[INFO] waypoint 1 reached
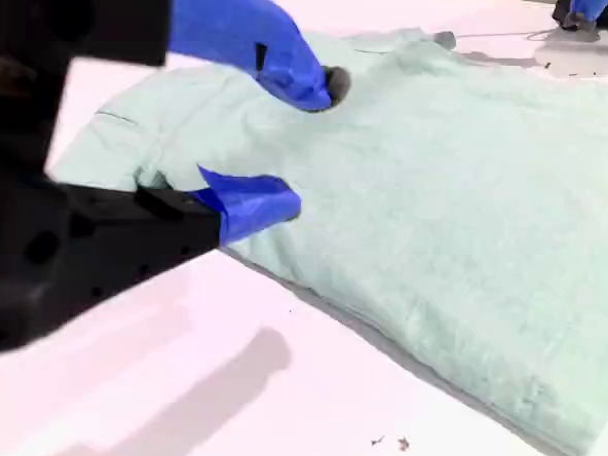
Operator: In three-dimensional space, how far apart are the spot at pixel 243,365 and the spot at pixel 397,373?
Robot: 45mm
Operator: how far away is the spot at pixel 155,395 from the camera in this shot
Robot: 116mm
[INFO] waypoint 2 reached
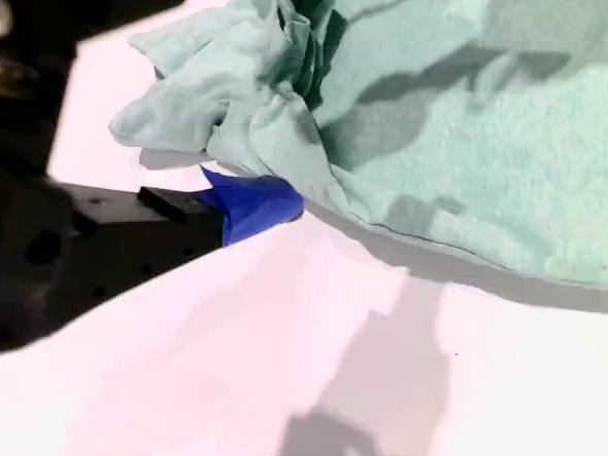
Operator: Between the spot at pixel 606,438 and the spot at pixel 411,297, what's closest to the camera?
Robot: The spot at pixel 606,438
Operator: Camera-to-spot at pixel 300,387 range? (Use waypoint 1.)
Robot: 114mm
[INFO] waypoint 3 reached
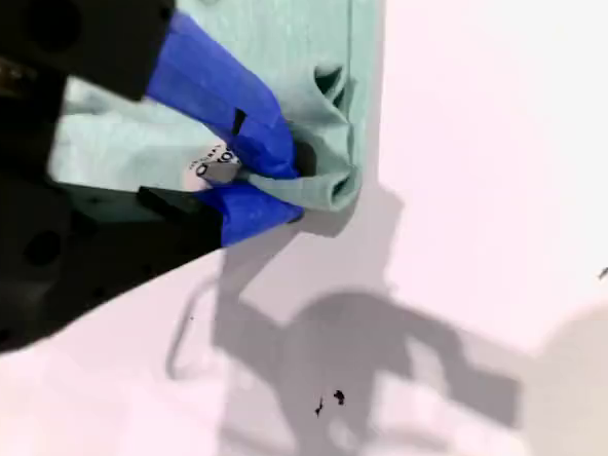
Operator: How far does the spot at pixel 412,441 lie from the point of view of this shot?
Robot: 84mm
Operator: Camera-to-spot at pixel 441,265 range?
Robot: 78mm
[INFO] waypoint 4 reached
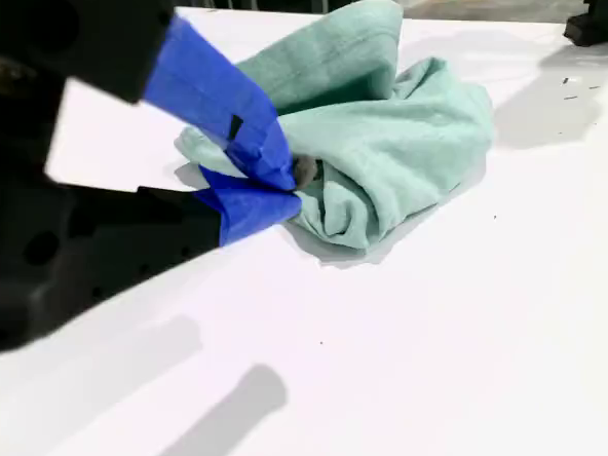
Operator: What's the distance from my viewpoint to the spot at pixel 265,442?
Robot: 106mm
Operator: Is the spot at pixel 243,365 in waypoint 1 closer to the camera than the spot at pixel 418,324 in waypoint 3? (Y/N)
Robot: N
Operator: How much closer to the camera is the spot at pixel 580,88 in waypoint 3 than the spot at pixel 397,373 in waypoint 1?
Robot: 47mm
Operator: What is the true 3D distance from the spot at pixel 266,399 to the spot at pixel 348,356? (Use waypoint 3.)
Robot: 29mm
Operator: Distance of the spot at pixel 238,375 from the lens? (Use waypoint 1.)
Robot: 118mm
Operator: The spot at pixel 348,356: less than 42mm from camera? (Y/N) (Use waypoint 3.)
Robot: N
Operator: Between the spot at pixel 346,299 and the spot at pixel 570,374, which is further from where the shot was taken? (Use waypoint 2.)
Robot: The spot at pixel 346,299
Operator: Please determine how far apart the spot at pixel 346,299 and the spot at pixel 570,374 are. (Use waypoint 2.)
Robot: 68mm
